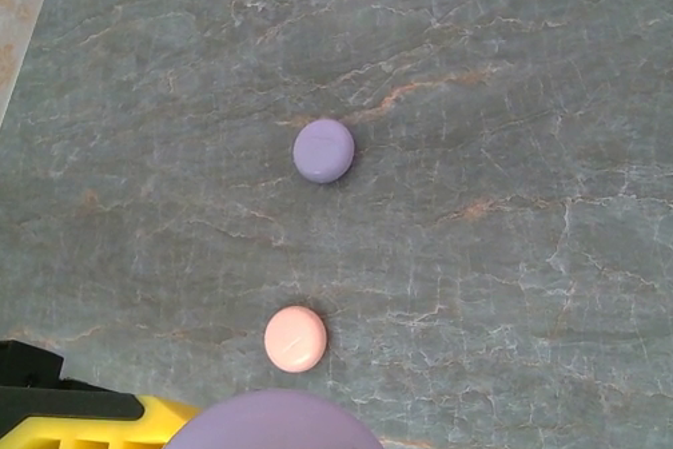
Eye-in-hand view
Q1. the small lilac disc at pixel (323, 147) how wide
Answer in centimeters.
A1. 4.8 centimeters

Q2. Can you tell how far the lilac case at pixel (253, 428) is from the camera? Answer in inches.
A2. 3.8 inches

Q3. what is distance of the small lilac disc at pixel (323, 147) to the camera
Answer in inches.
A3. 15.7 inches

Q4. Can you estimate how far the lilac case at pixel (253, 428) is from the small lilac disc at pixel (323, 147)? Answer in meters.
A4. 0.329 meters

